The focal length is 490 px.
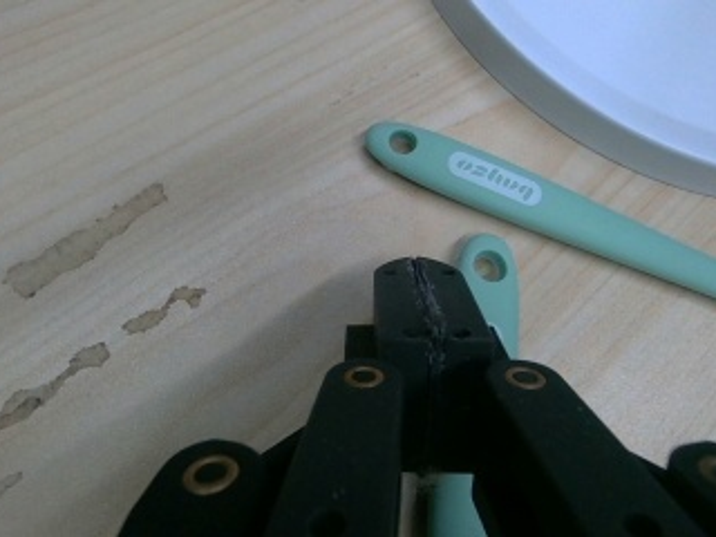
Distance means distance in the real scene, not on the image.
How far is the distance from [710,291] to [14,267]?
0.547 feet

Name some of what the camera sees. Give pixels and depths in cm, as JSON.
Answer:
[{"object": "mint-green pastry brush", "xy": [569, 211], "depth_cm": 11.9}, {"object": "mint-green utensil handle", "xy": [491, 267], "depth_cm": 12.0}]

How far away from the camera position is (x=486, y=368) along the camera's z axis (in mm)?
75

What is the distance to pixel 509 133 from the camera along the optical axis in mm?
133

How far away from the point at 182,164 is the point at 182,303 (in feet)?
0.115

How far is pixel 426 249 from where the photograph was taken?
12.0 centimetres

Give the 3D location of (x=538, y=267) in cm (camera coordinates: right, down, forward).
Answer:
(4.6, 0.0, 12.2)

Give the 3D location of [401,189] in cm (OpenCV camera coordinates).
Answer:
(1.1, -2.0, 12.4)

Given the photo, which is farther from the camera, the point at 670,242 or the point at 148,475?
the point at 670,242

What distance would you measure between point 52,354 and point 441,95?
0.376 feet

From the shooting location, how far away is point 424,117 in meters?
0.132

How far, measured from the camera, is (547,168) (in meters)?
0.131

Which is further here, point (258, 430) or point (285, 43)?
point (285, 43)

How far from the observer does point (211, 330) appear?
109 mm

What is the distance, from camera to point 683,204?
132 millimetres

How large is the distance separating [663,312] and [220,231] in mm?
113

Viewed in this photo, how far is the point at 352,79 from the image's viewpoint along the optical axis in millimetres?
133
